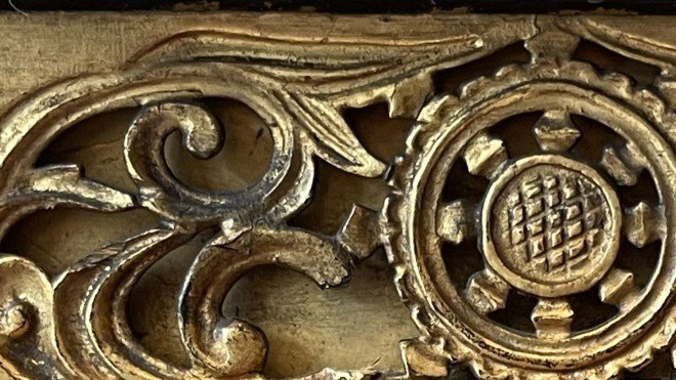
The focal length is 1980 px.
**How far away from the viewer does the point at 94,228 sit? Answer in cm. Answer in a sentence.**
The point at 94,228 lies at roughly 50 centimetres from the camera.

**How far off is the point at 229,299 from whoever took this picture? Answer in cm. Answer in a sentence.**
The distance from the camera to the point at 229,299 is 50 centimetres.

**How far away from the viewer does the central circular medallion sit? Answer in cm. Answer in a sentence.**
In camera coordinates, the central circular medallion has a depth of 49 centimetres.

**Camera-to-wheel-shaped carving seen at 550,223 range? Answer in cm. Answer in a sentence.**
The camera is separated from the wheel-shaped carving seen at 550,223 by 49 centimetres.

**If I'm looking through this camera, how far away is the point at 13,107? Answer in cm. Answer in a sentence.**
The scene depth at the point at 13,107 is 50 centimetres.

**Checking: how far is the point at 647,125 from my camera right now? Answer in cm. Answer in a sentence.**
From the viewpoint of this photo, the point at 647,125 is 49 centimetres away.

